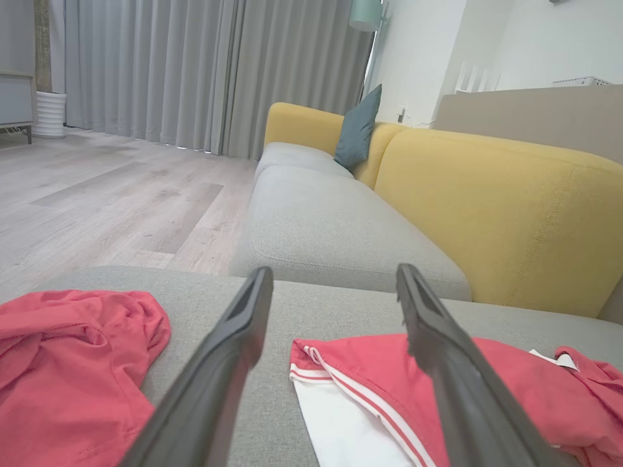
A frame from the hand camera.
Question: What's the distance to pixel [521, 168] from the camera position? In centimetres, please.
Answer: Roughly 71.9 cm

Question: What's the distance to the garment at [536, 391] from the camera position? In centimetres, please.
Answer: Roughly 25.6 cm

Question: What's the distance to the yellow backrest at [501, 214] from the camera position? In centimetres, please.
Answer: Roughly 74.0 cm

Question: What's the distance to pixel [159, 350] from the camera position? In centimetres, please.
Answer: Roughly 30.1 cm

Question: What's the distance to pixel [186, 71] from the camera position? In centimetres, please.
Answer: Roughly 336.4 cm

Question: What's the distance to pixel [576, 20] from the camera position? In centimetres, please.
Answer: Roughly 124.3 cm

